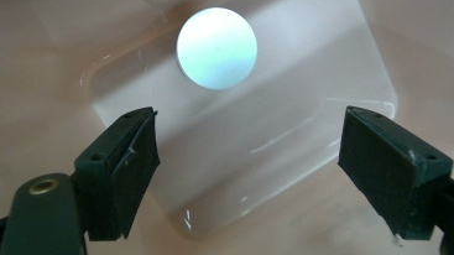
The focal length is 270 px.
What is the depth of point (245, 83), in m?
0.194
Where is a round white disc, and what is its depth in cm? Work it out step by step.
Pixel: (217, 48)
Edges: (180, 30), (252, 66)
Size in the image = sqrt((252 - 180)^2 + (66 - 30)^2) = 80 px
Actual size: about 4.0 cm
Distance = focal length * actual size / size in the image = 270 * 4.0 / 80 = 13.5 cm
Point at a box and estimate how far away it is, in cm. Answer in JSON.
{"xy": [307, 112], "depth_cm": 20.5}
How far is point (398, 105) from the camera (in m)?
0.214
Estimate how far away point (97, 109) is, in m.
0.177
